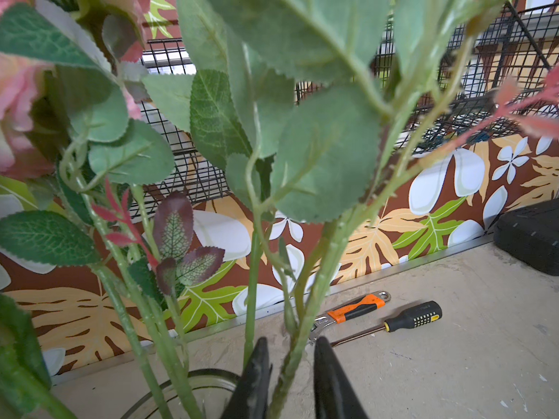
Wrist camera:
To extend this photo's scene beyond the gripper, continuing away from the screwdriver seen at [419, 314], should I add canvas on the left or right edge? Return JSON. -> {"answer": "left"}
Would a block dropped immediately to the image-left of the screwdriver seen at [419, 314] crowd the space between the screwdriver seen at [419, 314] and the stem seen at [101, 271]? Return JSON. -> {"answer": "yes"}
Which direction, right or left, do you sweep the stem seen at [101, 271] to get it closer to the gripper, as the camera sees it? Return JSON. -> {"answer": "right"}
